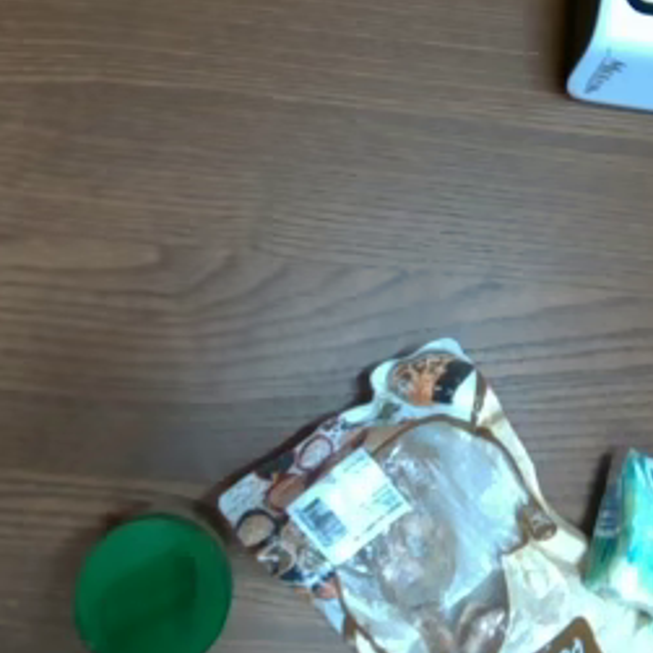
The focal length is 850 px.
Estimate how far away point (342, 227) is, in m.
0.465
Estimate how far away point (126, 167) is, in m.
0.452
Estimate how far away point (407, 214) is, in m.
0.470
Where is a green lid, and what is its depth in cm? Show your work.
Location: (152, 594)
Endpoints: (82, 570), (225, 618)
Size in pixels = sqrt((225 - 82)^2 + (618 - 570)^2) = 151 px
True size: about 6.3 cm
Distance from the camera = focal length * true size / size in pixels = 850 * 6.3 / 151 = 35.5 cm
